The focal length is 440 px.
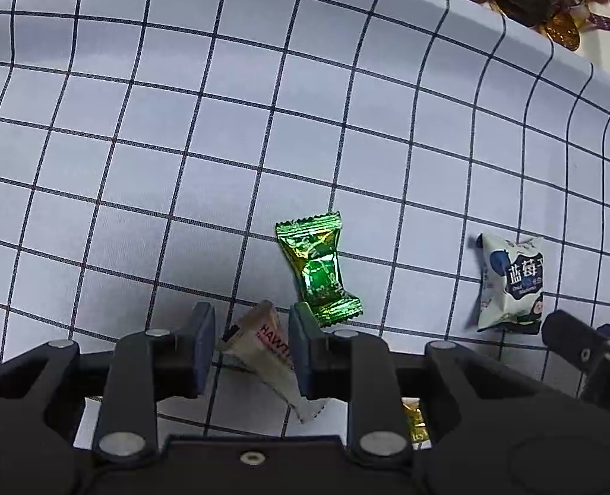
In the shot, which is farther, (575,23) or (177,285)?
(575,23)

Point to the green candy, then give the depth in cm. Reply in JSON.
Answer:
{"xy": [318, 266], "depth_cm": 21.6}

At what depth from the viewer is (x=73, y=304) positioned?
0.208 m

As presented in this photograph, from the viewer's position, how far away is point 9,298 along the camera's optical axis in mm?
202

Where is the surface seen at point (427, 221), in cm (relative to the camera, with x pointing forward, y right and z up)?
(24.2, 6.9, 1.4)

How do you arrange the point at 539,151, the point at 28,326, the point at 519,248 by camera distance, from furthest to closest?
1. the point at 539,151
2. the point at 519,248
3. the point at 28,326

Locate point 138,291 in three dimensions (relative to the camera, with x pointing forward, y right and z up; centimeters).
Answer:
(21.5, -8.4, -2.3)

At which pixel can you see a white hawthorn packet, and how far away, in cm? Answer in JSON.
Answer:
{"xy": [262, 352], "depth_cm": 21.0}

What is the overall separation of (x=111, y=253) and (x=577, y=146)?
307 millimetres

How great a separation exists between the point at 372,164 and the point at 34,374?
199 mm

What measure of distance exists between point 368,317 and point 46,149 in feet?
0.651

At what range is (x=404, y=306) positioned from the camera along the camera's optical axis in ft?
0.778

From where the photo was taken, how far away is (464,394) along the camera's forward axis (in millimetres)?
77

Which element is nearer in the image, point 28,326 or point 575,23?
point 28,326

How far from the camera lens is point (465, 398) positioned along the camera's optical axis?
2.95 inches

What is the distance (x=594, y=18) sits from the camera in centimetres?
24.9

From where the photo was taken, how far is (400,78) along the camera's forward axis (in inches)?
9.50

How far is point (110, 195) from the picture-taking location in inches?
8.45

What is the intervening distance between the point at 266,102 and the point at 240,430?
0.176 metres
